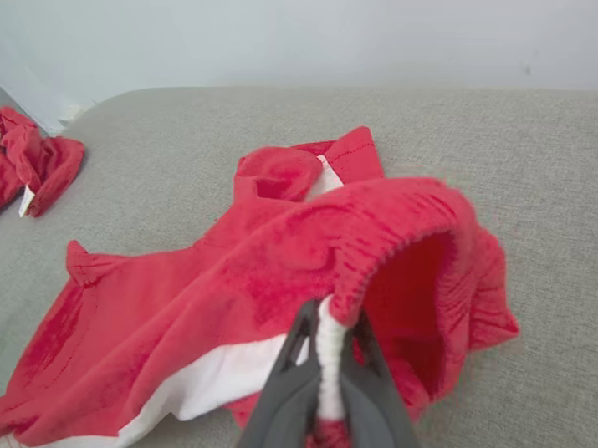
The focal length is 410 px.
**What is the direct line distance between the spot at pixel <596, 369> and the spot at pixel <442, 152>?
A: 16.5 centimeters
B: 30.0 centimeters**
A

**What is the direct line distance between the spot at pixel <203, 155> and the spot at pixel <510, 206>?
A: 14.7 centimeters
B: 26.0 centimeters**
B

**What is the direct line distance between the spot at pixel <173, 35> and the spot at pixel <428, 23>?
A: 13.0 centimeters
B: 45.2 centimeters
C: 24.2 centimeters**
B

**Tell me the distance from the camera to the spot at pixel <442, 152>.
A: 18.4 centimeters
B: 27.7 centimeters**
B

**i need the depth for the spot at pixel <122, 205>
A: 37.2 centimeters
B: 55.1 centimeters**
A

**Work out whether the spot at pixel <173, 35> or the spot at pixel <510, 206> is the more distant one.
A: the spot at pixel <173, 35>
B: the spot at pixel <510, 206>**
A

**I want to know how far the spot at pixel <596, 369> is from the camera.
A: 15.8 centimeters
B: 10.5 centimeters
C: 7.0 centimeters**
A

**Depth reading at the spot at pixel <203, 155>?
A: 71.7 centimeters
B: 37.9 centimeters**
B

